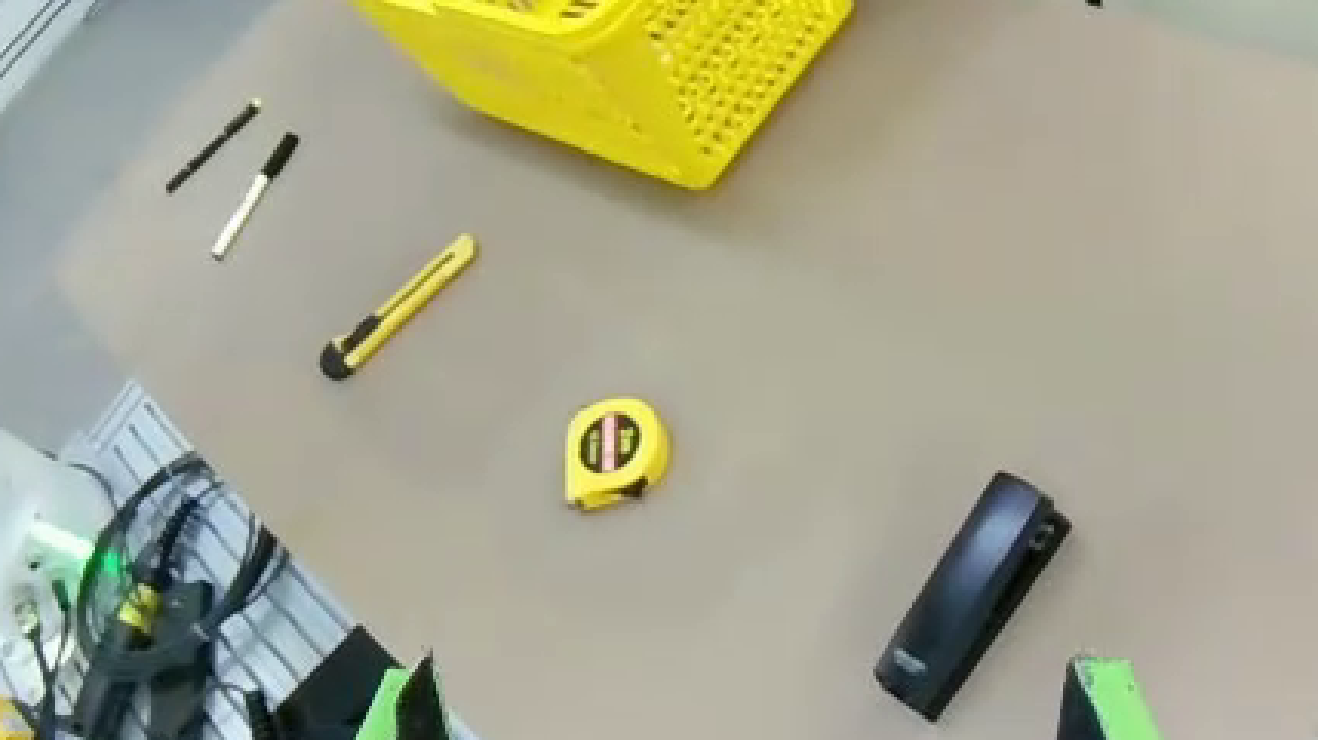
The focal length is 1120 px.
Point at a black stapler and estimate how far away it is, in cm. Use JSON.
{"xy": [1009, 535], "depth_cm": 48.8}
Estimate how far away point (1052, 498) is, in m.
0.542
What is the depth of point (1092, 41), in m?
0.686
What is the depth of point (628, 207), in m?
0.757
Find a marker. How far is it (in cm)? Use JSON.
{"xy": [287, 145], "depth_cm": 96.0}
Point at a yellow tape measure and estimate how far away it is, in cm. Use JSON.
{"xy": [612, 459], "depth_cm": 62.5}
